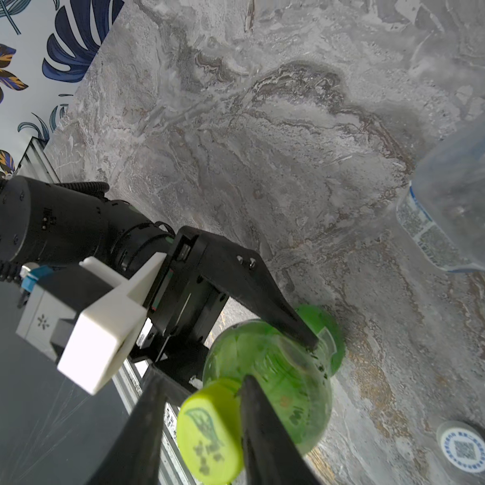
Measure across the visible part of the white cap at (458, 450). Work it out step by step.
Physical size ≈ 3.1 cm
Edges: (448, 461), (478, 433)
Size in the image = √((478 − 448)² + (461 − 433)²) = 41 px
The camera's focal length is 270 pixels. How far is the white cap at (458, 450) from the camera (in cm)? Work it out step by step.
Depth = focal length × physical size ÷ size in the image = 270 × 3.1 ÷ 41 = 20.4 cm
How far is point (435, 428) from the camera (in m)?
0.232
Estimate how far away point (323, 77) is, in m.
0.319
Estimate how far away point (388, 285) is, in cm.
26.1
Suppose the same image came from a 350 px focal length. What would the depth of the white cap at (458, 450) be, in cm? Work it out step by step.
Depth = focal length × physical size ÷ size in the image = 350 × 3.1 ÷ 41 = 26.5 cm
